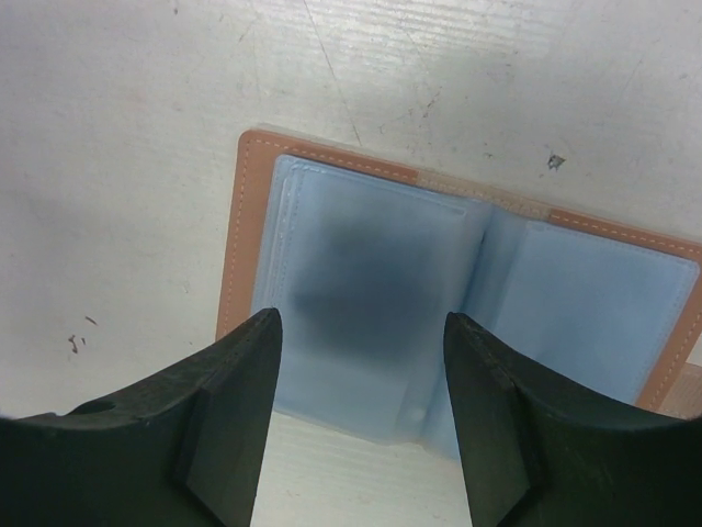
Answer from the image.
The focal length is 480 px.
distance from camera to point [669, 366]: 15.9 cm
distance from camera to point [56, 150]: 17.4 cm
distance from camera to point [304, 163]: 14.9 cm
